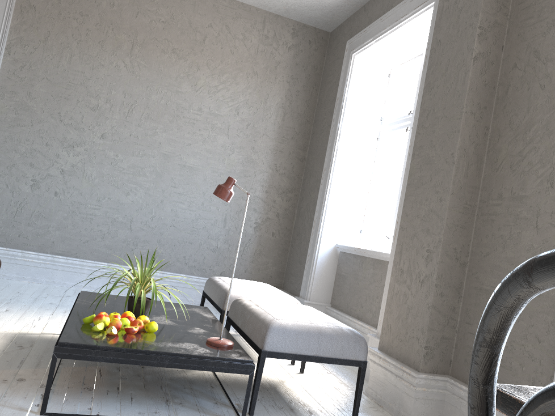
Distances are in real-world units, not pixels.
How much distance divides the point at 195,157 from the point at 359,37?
207cm

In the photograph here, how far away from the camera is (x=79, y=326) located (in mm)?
2384

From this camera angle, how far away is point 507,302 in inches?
14.5

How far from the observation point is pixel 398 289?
3046 mm

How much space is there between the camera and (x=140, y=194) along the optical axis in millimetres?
5201

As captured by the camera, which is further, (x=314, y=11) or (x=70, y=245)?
(x=314, y=11)

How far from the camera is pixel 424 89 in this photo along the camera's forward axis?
10.5 feet

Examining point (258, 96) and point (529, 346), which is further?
point (258, 96)

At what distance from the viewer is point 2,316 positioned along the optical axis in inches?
136

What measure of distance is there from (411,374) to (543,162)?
1.29m

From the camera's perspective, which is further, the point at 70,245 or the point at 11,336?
the point at 70,245

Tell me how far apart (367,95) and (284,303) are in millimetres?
2710

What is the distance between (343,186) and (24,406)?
11.3 feet

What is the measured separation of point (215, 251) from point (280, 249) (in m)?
0.73

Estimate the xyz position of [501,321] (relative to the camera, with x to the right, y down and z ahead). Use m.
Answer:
(0.18, 0.09, 0.39)

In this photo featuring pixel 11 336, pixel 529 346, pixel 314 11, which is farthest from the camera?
pixel 314 11

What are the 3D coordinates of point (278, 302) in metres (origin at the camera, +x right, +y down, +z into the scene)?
(0.01, 0.58, 3.05)

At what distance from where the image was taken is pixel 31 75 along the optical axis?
4901mm

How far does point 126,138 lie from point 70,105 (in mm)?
591

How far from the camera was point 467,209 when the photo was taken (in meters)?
2.78

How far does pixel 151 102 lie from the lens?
17.1ft

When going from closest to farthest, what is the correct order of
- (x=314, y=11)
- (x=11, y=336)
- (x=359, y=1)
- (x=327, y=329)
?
(x=327, y=329) < (x=11, y=336) < (x=359, y=1) < (x=314, y=11)

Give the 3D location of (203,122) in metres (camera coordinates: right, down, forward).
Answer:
(-0.79, -0.91, 5.39)
